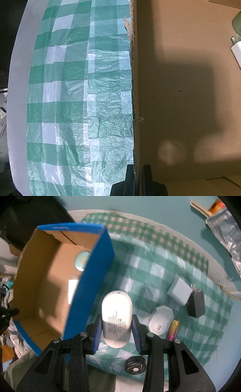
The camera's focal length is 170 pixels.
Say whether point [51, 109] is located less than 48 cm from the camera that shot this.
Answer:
Yes
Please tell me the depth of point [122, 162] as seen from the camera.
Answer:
Depth: 20.3 cm.
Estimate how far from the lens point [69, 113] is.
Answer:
Maybe 22.1 cm.
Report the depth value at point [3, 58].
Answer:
It's 58.6 cm away.
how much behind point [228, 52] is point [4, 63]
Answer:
About 38.7 cm further away.
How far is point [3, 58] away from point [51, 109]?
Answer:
Around 59.4 cm.
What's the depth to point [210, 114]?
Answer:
Looks like 19.8 cm.
